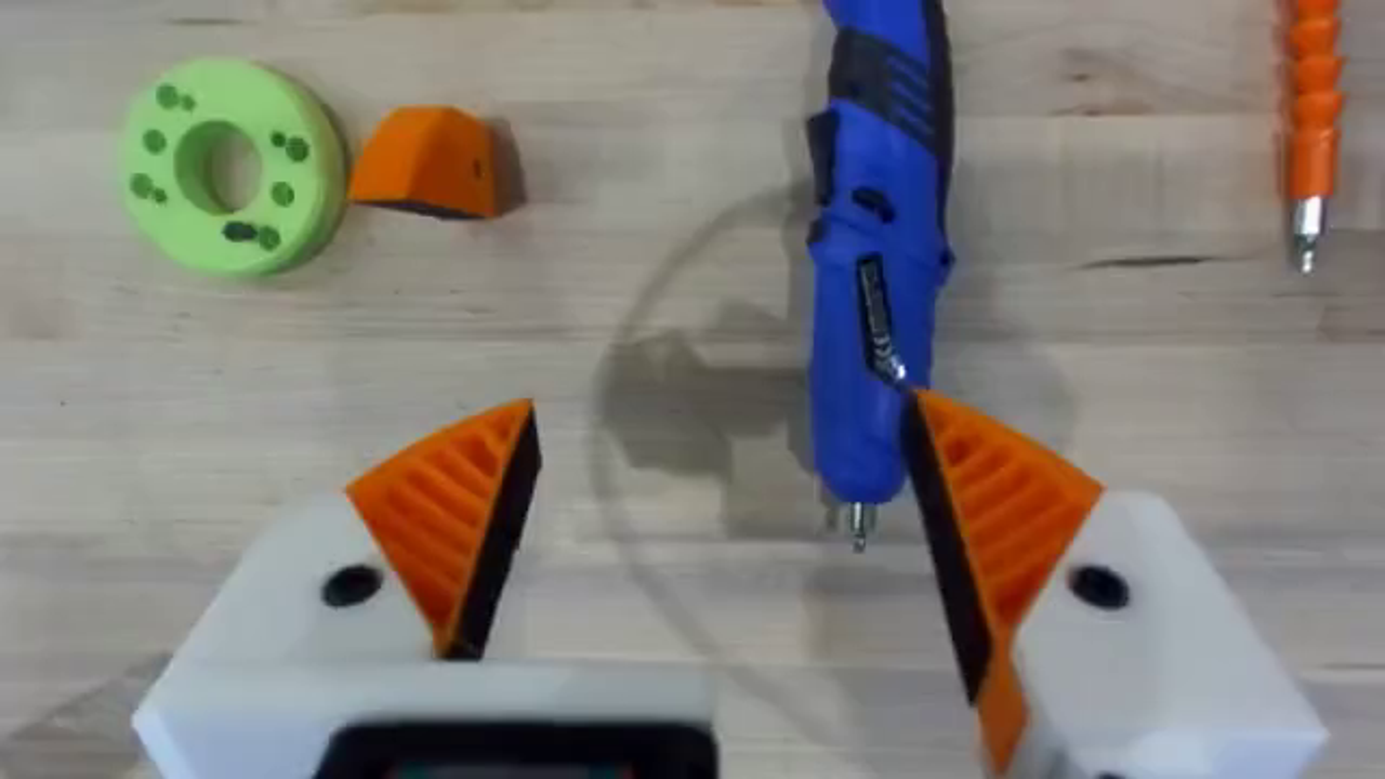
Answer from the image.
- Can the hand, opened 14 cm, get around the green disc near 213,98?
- yes
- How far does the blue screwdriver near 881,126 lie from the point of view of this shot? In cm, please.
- approx. 28.9 cm
